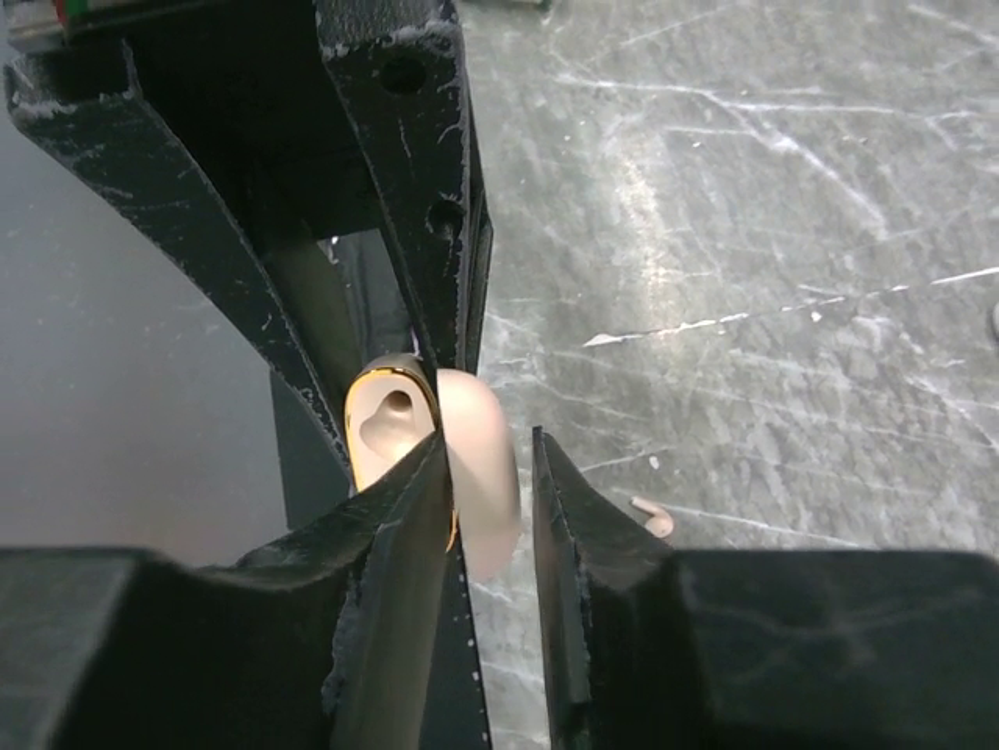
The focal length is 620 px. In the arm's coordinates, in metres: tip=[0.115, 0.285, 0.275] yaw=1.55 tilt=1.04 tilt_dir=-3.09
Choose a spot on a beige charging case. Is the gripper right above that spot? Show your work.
Beige charging case: pixel (394, 413)
Where the gripper would land: (488, 447)
Offset right in the image ≈ -0.024 m
Offset up in the image ≈ 0.008 m
Image right, in the arm's axes = (cos(yaw), sin(yaw)) = (cos(1.55), sin(1.55)) = (0.021, 1.000)
Image up, in the arm's axes = (-sin(yaw), cos(yaw)) = (-1.000, 0.021)
Move = offset right · image right + offset up · image up = -0.024 · (0.021, 1.000) + 0.008 · (-1.000, 0.021) = (-0.009, -0.024) m
New position = tip + move = (0.115, 0.285) + (-0.009, -0.024) = (0.106, 0.261) m
Length of the move = √((-0.009)² + (-0.024)²) = 0.026 m
Lined up (within 0.02 m)? 0.026 ≥ 0.02, so no
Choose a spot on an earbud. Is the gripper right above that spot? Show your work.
Earbud: pixel (664, 519)
Where the gripper would land: (488, 447)
Offset right in the image ≈ 0.068 m
Offset up in the image ≈ -0.035 m
Image right, in the arm's axes = (cos(yaw), sin(yaw)) = (cos(1.55), sin(1.55)) = (0.021, 1.000)
Image up, in the arm's axes = (-sin(yaw), cos(yaw)) = (-1.000, 0.021)
Move = offset right · image right + offset up · image up = 0.068 · (0.021, 1.000) + (-0.035) · (-1.000, 0.021) = (0.036, 0.067) m
New position = tip + move = (0.115, 0.285) + (0.036, 0.067) = (0.151, 0.352) m
Length of the move = √(0.036² + 0.067²) = 0.076 m
Lined up (within 0.02 m)? 0.076 ≥ 0.02, so no
